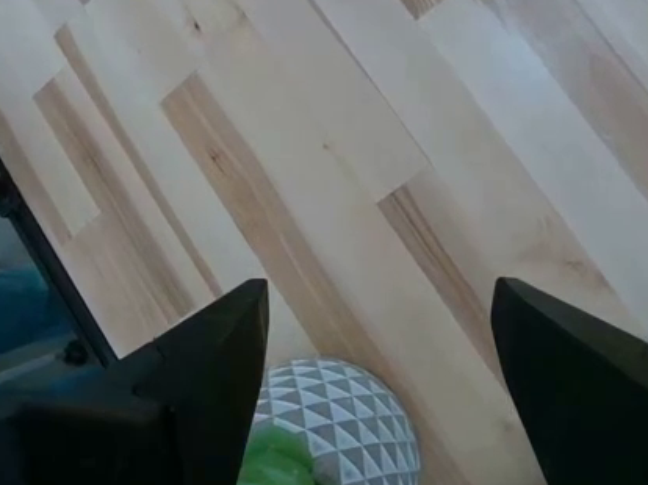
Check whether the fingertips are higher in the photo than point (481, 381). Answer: Yes
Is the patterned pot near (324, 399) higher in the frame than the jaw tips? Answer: No
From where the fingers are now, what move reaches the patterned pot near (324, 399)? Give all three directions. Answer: Left 1.7 cm, down 12.9 cm and forward 12.0 cm
